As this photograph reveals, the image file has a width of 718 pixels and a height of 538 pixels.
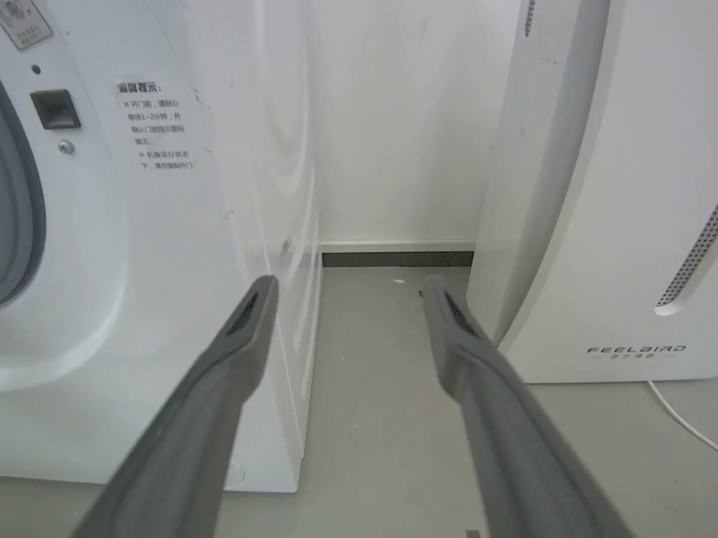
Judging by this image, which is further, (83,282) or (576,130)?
(576,130)

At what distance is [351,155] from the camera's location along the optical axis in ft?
2.475

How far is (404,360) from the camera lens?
670 mm

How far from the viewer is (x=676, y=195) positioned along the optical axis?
1.270 ft

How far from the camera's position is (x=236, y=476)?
0.430m

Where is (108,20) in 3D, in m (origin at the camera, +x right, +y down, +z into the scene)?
(-0.118, -0.118, 0.164)

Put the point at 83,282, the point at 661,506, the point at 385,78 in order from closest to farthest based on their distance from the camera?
the point at 83,282 → the point at 661,506 → the point at 385,78

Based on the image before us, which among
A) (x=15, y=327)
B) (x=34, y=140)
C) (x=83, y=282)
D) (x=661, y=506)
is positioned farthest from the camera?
(x=661, y=506)

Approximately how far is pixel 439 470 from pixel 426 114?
1.988 ft

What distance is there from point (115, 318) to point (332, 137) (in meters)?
0.564

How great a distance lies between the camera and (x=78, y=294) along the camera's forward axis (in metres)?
0.291

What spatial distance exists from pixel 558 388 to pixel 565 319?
0.584ft

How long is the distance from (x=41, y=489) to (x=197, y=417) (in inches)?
25.29

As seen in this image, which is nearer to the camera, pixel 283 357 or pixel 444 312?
pixel 444 312

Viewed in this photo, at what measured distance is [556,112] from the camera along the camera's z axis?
1.270ft

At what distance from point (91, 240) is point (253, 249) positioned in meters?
0.118

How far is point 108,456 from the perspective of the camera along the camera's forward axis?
1.357 ft

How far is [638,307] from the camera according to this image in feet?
1.605

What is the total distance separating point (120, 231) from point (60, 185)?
0.046 m

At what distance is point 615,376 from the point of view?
59.6 cm

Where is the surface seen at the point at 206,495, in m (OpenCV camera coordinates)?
(-0.027, 0.039, 0.063)

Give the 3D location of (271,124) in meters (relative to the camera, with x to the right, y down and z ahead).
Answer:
(-0.080, -0.133, 0.333)

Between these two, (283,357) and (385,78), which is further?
(385,78)
